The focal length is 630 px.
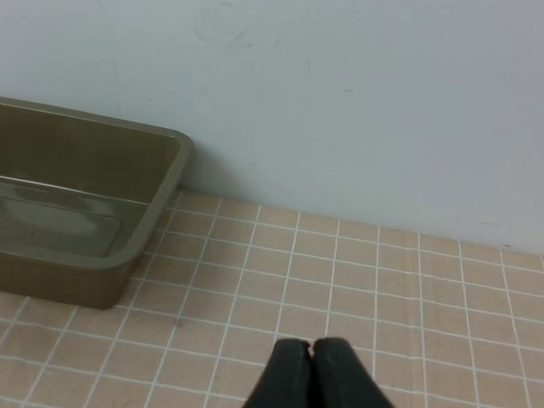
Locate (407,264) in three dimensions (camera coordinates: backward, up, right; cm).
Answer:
(-70.5, -6.9, 15.2)

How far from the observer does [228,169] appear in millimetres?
752

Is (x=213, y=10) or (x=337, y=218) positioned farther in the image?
(x=337, y=218)

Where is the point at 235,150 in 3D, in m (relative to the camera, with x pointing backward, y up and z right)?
(-0.733, 0.062, -0.043)

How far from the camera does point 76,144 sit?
71.9 cm

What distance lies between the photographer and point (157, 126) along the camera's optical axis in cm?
73.3

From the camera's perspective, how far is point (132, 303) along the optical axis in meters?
0.623

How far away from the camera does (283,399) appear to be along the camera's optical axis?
0.297 ft

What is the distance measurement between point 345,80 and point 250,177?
17.2 centimetres

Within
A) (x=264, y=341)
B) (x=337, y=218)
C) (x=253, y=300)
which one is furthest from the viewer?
(x=337, y=218)

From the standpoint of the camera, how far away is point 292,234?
726mm

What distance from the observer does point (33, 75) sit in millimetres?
721

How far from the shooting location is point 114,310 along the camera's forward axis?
24.13 inches

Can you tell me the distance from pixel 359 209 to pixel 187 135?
0.220m

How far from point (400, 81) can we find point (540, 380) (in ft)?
1.058

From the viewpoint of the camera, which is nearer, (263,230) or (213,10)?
(213,10)

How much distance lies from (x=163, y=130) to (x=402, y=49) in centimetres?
27.0

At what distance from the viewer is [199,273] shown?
66.3 centimetres

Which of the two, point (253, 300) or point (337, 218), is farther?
point (337, 218)

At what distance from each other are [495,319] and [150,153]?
413 millimetres

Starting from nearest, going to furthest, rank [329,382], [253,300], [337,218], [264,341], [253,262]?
[329,382]
[264,341]
[253,300]
[253,262]
[337,218]

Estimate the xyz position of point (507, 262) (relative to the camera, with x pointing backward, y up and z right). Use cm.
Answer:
(-72.4, -6.8, 27.2)
